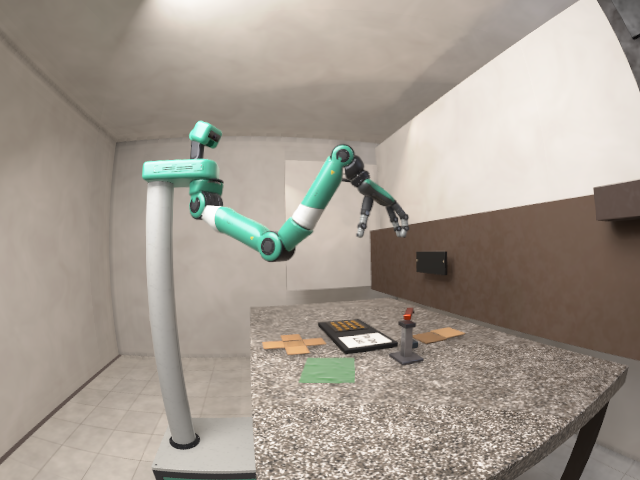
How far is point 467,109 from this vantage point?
62.92 inches

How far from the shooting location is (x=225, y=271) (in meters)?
3.109

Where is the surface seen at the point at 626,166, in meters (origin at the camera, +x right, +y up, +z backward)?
(1.180, 0.283, -0.661)

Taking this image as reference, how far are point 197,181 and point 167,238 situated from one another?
0.265 metres

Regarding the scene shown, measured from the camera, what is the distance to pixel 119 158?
2.838 m

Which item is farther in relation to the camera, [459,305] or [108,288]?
[108,288]

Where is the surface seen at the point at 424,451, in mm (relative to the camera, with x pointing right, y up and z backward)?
(189, -382, -412)

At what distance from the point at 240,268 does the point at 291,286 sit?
723 mm

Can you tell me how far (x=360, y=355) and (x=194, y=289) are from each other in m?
2.571

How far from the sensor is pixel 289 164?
2809 millimetres

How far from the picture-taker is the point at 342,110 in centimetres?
265.3

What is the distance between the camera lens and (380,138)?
3.407 meters

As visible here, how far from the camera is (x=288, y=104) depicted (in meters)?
2.497

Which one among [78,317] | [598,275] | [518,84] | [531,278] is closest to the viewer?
[598,275]

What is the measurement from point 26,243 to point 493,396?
2659 millimetres

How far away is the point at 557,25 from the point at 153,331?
91.43 inches

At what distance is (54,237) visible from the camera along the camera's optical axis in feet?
5.641

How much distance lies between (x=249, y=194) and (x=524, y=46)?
2896mm

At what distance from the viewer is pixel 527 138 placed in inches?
46.19

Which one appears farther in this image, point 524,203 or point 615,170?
point 524,203

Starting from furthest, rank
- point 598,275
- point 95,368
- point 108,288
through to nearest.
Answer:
point 108,288, point 95,368, point 598,275

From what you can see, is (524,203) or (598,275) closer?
(598,275)

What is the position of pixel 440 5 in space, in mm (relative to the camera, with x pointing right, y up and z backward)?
(672, 1309, -1175)
